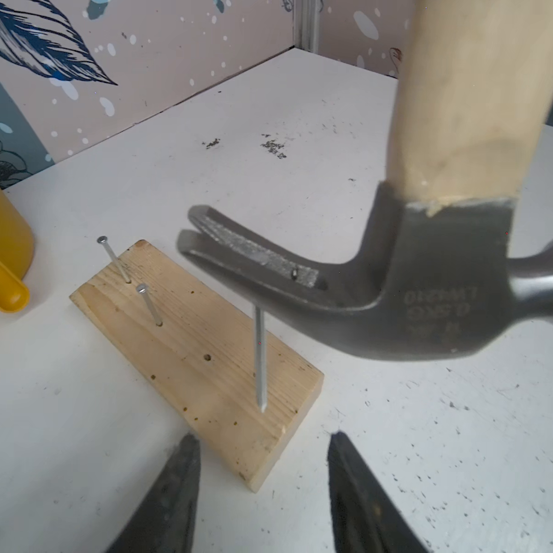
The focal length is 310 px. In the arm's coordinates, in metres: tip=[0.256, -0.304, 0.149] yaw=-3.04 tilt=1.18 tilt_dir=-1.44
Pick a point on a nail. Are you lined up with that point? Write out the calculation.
Nail: pixel (146, 296)
Spot straight below the gripper: (276, 503)
Error right in the picture ≈ -0.094 m
Error up in the picture ≈ 0.115 m
Picture right, in the arm's axes = (cos(yaw), sin(yaw)) = (cos(-3.04), sin(-3.04)) = (-0.995, -0.101)
Picture up, in the arm's axes = (-sin(yaw), cos(yaw)) = (0.101, -0.995)
Move = error right × picture right + error up × picture up = -0.094 × (-0.995, -0.101) + 0.115 × (0.101, -0.995) = (0.105, -0.105) m
New position = tip + move = (0.256, -0.304) + (0.105, -0.105) = (0.361, -0.409) m
Length of the move = √(0.105² + (-0.105)²) = 0.148 m
Lined up (within 0.02 m)? 0.148 ≥ 0.02, so no
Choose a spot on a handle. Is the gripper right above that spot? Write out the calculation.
Handle: pixel (487, 50)
Spot straight below the gripper: (276, 503)
Error right in the picture ≈ 0.048 m
Error up in the picture ≈ 0.043 m
Picture right, in the arm's axes = (cos(yaw), sin(yaw)) = (cos(-3.04), sin(-3.04)) = (-0.995, -0.101)
Picture up, in the arm's axes = (-sin(yaw), cos(yaw)) = (0.101, -0.995)
Move = error right × picture right + error up × picture up = 0.048 × (-0.995, -0.101) + 0.043 × (0.101, -0.995) = (-0.043, -0.048) m
New position = tip + move = (0.256, -0.304) + (-0.043, -0.048) = (0.213, -0.352) m
Length of the move = √((-0.043)² + (-0.048)²) = 0.064 m
Lined up (within 0.02 m)? 0.064 ≥ 0.02, so no
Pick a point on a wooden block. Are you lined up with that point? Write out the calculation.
Wooden block: pixel (192, 355)
Spot straight below the gripper: (276, 503)
Error right in the picture ≈ -0.056 m
Error up in the picture ≈ 0.077 m
Picture right, in the arm's axes = (cos(yaw), sin(yaw)) = (cos(-3.04), sin(-3.04)) = (-0.995, -0.101)
Picture up, in the arm's axes = (-sin(yaw), cos(yaw)) = (0.101, -0.995)
Move = error right × picture right + error up × picture up = -0.056 × (-0.995, -0.101) + 0.077 × (0.101, -0.995) = (0.063, -0.071) m
New position = tip + move = (0.256, -0.304) + (0.063, -0.071) = (0.319, -0.375) m
Length of the move = √(0.063² + (-0.071)²) = 0.095 m
Lined up (within 0.02 m)? 0.095 ≥ 0.02, so no
